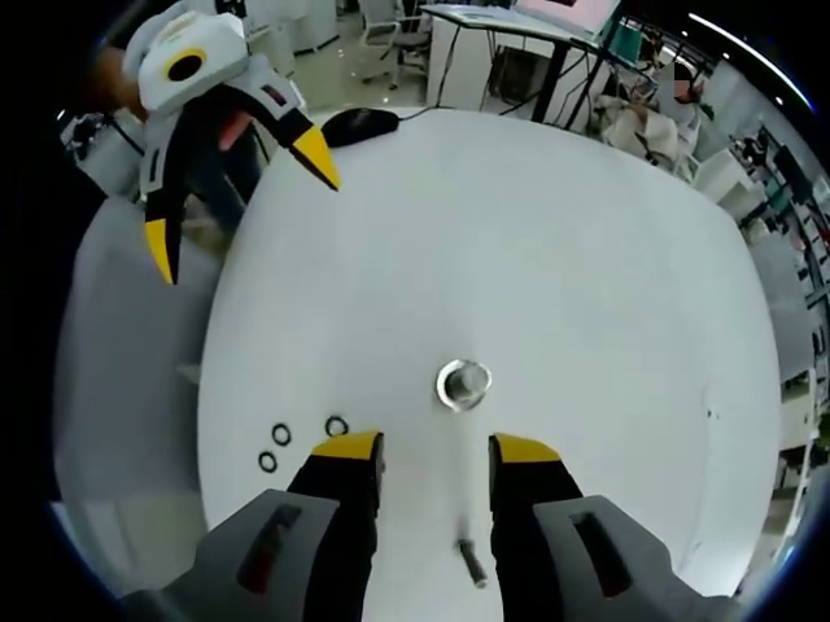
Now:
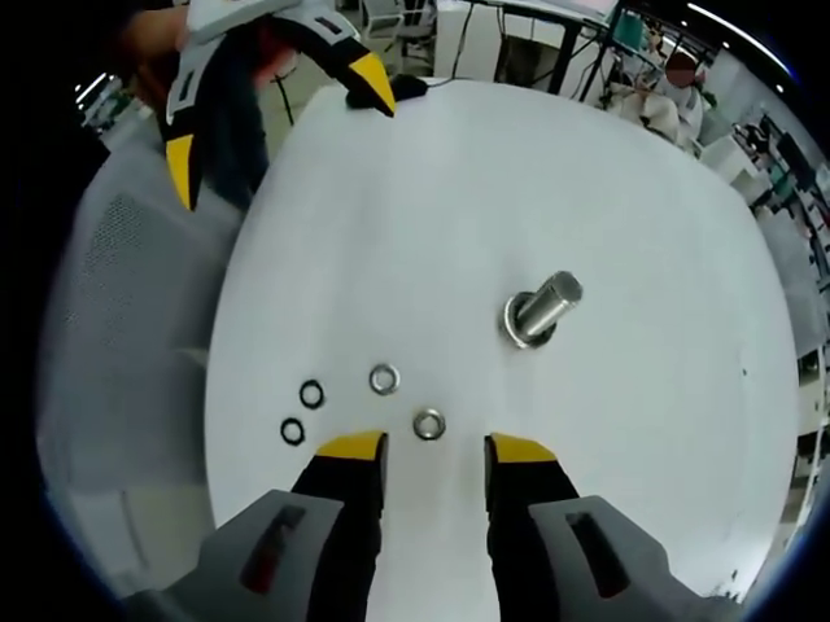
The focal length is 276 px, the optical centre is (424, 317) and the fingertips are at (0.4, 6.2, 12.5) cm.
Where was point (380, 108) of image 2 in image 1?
[326, 182]
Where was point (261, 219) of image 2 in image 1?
[239, 265]
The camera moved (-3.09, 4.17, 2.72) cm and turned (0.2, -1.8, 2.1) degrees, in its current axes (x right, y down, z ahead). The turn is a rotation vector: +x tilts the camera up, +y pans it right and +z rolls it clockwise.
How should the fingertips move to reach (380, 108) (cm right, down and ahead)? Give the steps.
Match in image 1: (326, 182)
Lens distortion: too large to triangulate
Estimated depth ≈ 14.1 cm
Right of the camera ≈ -2.9 cm
Down from the camera ≈ -13.7 cm
Offset = (right, down, depth) - fingertips = (-2.9, -13.7, 14.1) - (0.4, 6.2, 12.5) = (-3.3, -19.9, 1.6) cm
Is that point where the fingertips would close? no
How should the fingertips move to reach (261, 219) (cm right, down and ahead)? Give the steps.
Match in image 1: (239, 265)
Lens distortion: too large to triangulate
Estimated depth ≈ 20.8 cm
Right of the camera ≈ -14.8 cm
Down from the camera ≈ -8.9 cm
Offset = (right, down, depth) - fingertips = (-14.8, -8.9, 20.8) - (0.4, 6.2, 12.5) = (-15.2, -15.1, 8.3) cm
Is that point where the fingertips would close? no
